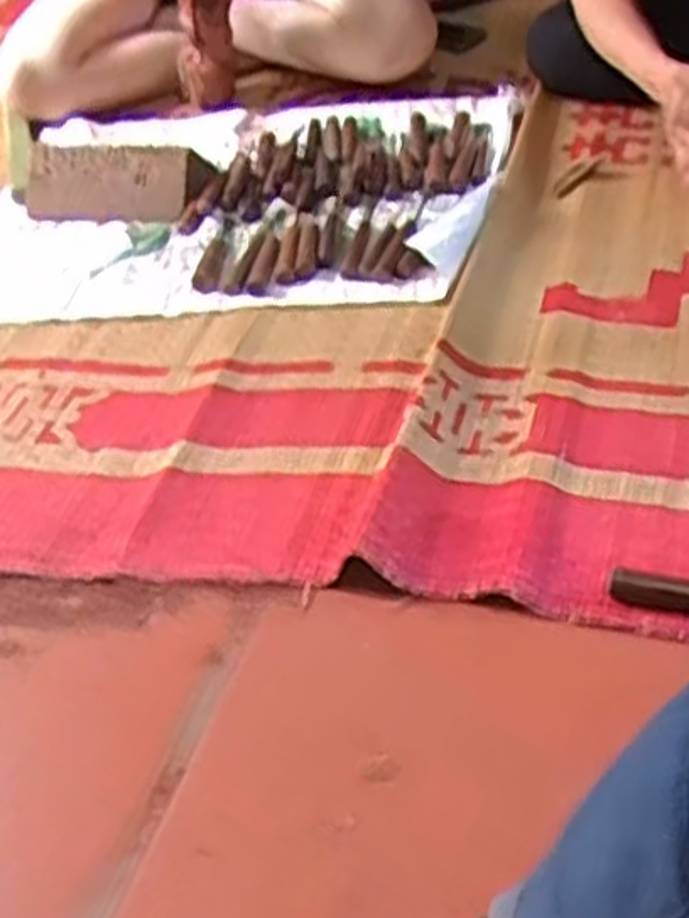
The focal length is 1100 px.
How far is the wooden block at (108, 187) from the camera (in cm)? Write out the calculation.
Opposite edges: (29, 169), (213, 177)
Actual size ≈ 22.0 cm
Size in pixels = √((213 − 29)² + (177 − 169)²) = 184 px
Distance from the camera = focal length × actual size ÷ size in pixels = 1100 × 22.0 ÷ 184 = 131.5 cm
